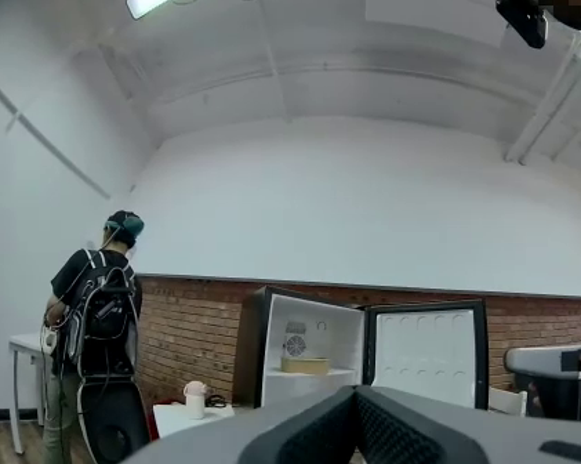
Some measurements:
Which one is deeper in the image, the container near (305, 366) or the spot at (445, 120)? the spot at (445, 120)
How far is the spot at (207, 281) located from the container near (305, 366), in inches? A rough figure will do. 48 inches
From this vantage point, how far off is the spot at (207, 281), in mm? 1571 millimeters
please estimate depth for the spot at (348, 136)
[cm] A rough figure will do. 178 centimeters
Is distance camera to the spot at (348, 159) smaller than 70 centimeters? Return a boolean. false
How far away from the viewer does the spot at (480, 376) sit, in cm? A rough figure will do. 33 centimeters
